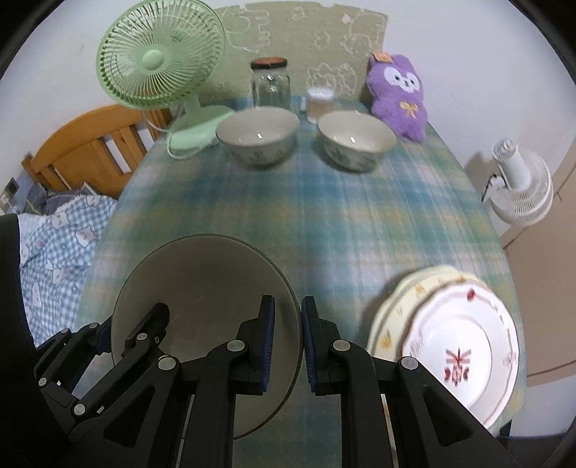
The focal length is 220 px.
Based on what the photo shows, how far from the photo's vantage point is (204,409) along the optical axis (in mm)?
47

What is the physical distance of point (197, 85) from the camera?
0.28 meters

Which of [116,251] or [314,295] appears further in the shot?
[116,251]

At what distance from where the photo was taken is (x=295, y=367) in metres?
0.10

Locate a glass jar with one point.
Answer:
(270, 86)

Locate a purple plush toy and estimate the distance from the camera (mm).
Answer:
(399, 97), 339 mm

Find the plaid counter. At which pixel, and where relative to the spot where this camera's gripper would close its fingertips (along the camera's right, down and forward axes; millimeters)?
(324, 223), offset (48, -66, 154)

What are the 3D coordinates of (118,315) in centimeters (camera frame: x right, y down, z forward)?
(-11.1, 4.6, 11.1)

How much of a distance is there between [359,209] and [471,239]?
0.672ft

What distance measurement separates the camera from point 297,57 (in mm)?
378

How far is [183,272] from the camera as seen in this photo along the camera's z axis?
139 mm

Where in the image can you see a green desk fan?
(158, 72)

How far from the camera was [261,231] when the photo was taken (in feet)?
0.92

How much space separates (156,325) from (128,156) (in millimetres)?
732

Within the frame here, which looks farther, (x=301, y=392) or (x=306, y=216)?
(x=306, y=216)

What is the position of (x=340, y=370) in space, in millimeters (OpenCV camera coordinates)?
(20, 45, 70)

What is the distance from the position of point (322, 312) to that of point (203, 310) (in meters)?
0.13

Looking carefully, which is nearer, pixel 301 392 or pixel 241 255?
pixel 241 255

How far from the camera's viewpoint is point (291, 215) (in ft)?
0.95

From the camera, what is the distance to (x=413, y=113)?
0.35 metres

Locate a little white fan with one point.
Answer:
[522,183]

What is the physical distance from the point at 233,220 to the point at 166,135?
0.33 metres
